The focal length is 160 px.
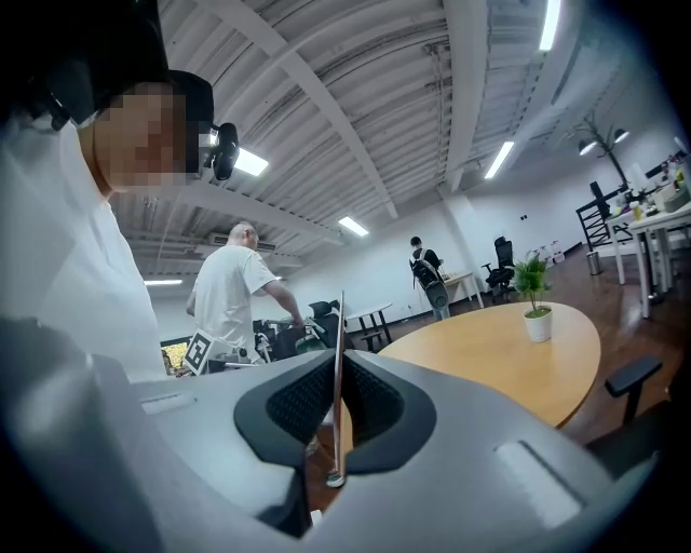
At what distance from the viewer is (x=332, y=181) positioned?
2515 millimetres

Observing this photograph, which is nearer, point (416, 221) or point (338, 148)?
point (338, 148)

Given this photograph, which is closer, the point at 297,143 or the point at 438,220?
the point at 297,143

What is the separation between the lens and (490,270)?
2698 mm

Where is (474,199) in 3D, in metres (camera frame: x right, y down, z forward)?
(3.237, -1.866, 3.199)

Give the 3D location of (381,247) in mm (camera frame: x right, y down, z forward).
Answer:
(1021, -721, 4324)

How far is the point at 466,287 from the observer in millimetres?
3393

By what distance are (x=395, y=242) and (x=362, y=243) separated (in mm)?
940

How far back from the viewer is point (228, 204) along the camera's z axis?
1.830m

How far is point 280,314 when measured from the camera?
4.949 m

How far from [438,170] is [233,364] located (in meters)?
4.249

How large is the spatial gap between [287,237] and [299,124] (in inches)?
106.86

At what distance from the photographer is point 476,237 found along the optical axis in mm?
3191

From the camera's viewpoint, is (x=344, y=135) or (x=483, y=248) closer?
(x=344, y=135)

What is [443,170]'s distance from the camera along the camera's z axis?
9.640 feet

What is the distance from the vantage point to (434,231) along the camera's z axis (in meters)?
3.737

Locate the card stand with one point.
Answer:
[337, 367]

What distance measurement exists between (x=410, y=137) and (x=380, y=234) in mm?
2585
